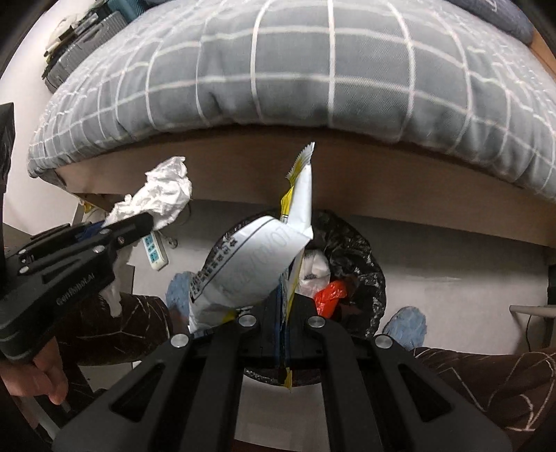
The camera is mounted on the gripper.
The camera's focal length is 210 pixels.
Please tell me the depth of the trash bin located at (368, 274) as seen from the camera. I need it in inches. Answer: 11.2 in
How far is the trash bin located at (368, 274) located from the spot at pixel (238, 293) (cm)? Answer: 25.4 cm
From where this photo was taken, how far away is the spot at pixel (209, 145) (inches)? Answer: 8.0 in
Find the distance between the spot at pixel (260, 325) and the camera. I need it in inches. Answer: 3.1 in
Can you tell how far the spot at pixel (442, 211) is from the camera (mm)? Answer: 242 mm
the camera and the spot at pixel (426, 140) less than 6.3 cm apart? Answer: no
